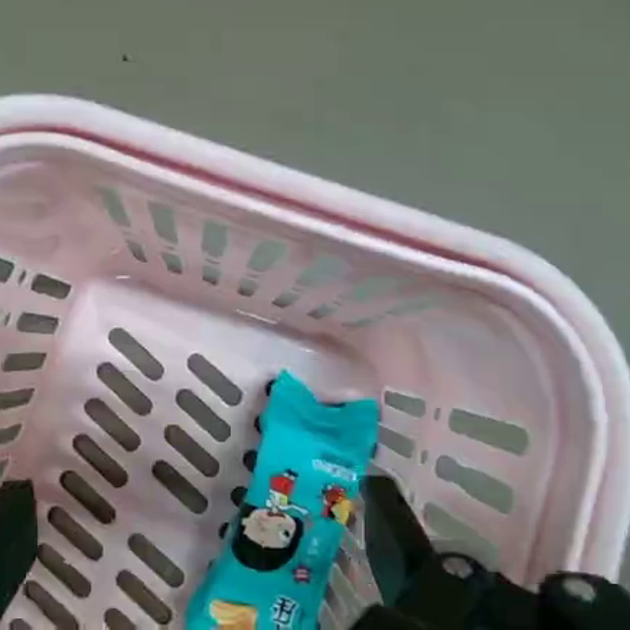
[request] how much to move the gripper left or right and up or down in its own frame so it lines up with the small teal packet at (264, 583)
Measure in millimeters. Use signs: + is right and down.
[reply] [21, 84]
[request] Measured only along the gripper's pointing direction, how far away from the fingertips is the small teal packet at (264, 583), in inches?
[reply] 3.0
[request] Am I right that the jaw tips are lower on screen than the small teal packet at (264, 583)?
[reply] no
